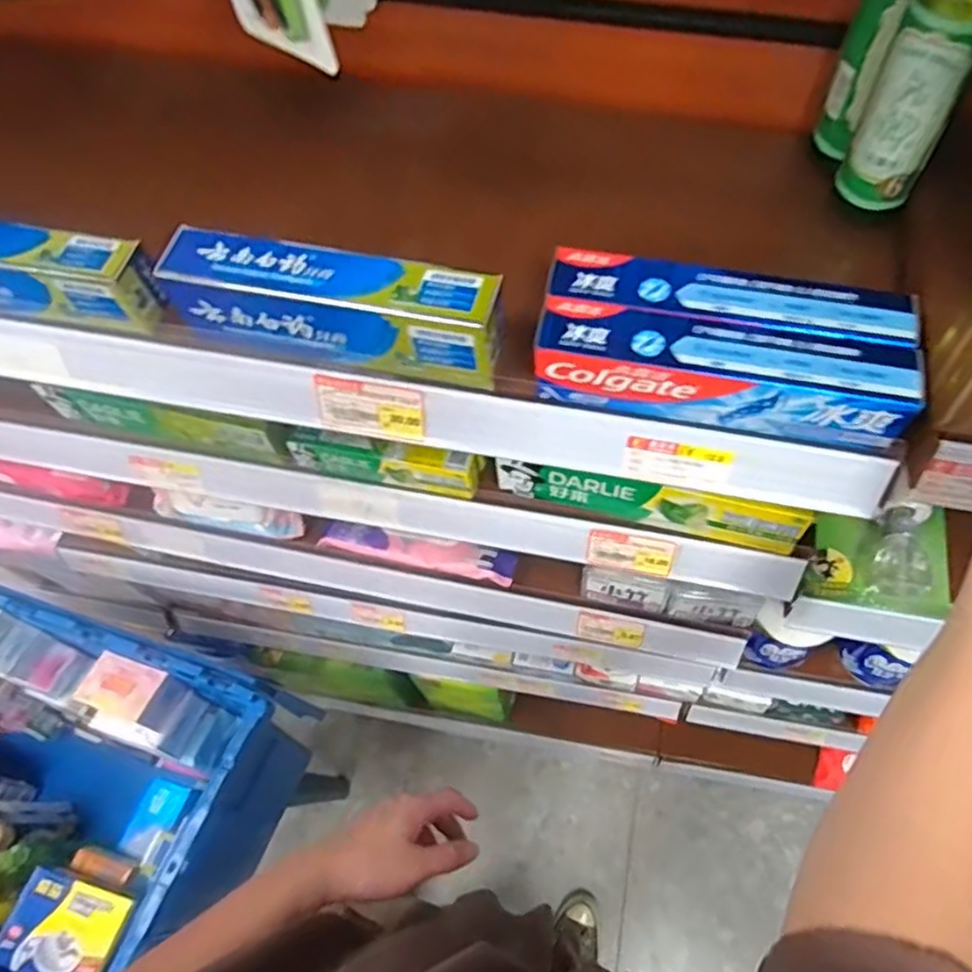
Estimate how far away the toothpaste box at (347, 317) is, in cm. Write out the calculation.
Endpoints: (151, 275), (498, 330)
Physical size: about 20.5 cm
Size in pixels = sqrt((498 - 151)^2 + (330 - 275)^2) = 351 px
Focal length: about 680 px
Distance from the camera = focal length * physical size / size in pixels = 680 * 20.5 / 351 = 39.7 cm
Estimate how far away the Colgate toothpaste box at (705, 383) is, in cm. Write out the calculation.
Endpoints: (534, 346), (923, 407)
Physical size: about 22.2 cm
Size in pixels = sqrt((923 - 534)^2 + (407 - 346)^2) = 394 px
Distance from the camera = focal length * physical size / size in pixels = 680 * 22.2 / 394 = 38.3 cm
